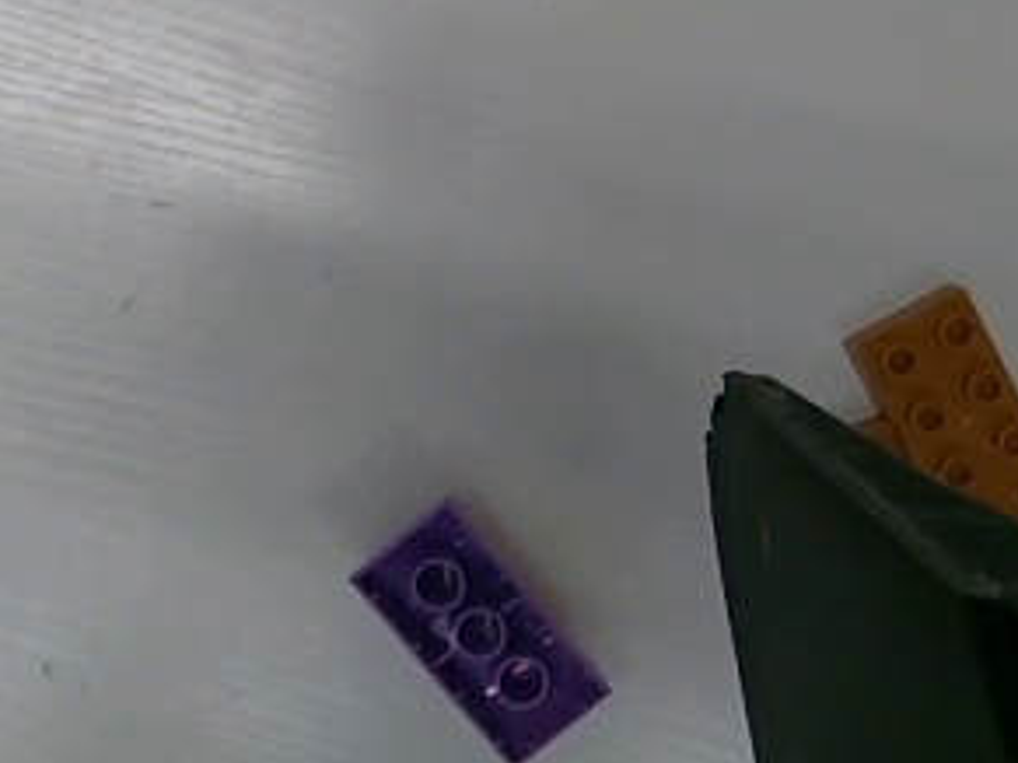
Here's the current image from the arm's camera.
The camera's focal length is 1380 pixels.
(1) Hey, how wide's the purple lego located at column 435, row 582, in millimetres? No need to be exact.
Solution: 30
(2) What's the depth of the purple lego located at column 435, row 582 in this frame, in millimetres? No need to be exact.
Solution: 335
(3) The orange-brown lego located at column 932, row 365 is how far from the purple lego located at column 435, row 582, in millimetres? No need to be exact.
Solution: 134
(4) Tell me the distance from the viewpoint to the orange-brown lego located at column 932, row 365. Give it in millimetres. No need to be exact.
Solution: 340
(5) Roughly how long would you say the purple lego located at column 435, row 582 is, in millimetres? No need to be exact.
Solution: 63
